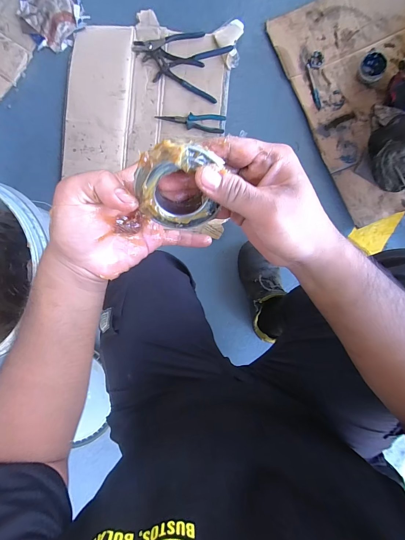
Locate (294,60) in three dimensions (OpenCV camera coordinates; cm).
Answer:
(26.8, -60.7, 77.8)

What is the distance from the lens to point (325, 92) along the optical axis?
78.5 centimetres

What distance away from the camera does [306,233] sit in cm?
20.2

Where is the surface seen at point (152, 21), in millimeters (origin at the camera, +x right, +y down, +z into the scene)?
(-148, -729, 788)

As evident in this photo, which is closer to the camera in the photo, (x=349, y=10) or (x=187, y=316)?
(x=187, y=316)

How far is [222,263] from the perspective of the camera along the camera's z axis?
2.551 feet

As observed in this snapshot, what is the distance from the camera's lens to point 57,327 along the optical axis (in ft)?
0.820

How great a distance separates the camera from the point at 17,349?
255 mm

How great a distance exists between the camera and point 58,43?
807mm

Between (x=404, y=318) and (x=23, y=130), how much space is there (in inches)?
39.85

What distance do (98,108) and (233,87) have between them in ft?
1.320

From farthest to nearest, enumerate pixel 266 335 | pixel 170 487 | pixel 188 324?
pixel 266 335 > pixel 188 324 > pixel 170 487

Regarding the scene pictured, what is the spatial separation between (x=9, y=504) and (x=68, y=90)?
95.0 centimetres

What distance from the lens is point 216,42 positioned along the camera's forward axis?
2.571 ft

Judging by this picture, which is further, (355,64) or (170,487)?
(355,64)

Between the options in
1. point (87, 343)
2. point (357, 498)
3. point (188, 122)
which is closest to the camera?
point (357, 498)

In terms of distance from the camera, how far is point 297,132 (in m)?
0.787

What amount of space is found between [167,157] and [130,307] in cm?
36.5

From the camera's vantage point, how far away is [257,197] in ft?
0.621

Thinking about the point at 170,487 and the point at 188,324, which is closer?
the point at 170,487

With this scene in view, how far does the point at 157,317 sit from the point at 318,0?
102.9cm

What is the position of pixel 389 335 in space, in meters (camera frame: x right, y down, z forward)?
(0.159, 0.055, 0.228)

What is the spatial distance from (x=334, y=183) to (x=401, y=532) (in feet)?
2.515
